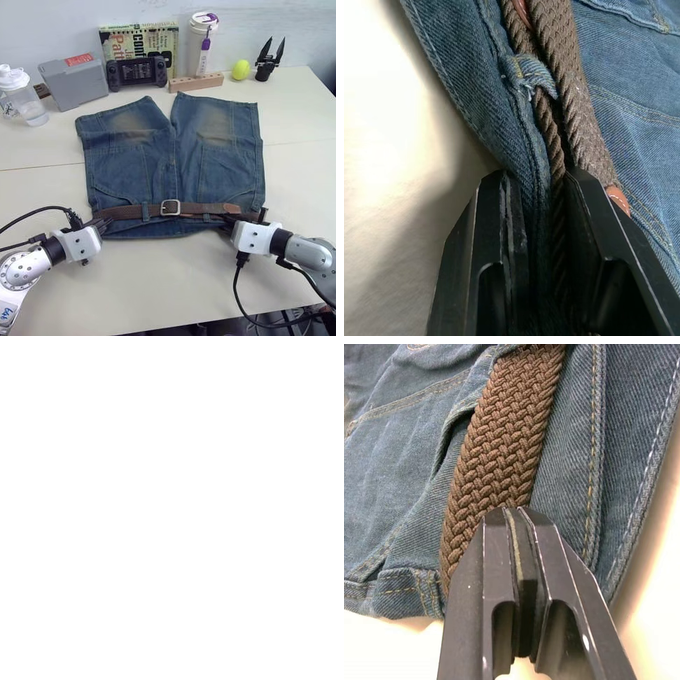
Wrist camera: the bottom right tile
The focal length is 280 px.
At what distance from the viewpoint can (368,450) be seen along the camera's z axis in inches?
8.51

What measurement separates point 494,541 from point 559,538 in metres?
0.019

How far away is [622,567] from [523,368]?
9.0 centimetres

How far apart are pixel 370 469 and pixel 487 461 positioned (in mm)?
135

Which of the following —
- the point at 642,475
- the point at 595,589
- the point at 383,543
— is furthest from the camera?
the point at 383,543

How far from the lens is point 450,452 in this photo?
0.135 meters

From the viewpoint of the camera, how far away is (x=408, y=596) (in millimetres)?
132

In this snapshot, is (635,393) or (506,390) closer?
(635,393)

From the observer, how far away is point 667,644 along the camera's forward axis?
81 mm

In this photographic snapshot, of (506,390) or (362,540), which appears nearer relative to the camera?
(506,390)

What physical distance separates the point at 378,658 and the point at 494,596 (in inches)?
4.73

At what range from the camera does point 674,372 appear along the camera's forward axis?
0.094 metres

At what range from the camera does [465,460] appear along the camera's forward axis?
111 mm

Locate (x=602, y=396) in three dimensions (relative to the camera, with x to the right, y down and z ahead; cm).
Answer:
(3.1, -4.0, 9.6)

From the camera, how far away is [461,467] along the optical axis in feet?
0.362

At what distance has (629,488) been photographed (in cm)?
8.9

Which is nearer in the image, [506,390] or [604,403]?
[604,403]

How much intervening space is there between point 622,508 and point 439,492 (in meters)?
0.081

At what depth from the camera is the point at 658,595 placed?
85mm

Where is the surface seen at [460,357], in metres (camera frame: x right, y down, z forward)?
(-0.033, -0.099, 0.172)

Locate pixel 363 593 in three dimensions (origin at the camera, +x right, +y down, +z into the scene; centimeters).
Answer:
(-8.7, 4.8, 15.5)

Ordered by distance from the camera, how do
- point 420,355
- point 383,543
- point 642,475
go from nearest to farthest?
point 642,475 → point 383,543 → point 420,355

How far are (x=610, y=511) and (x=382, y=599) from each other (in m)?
0.121
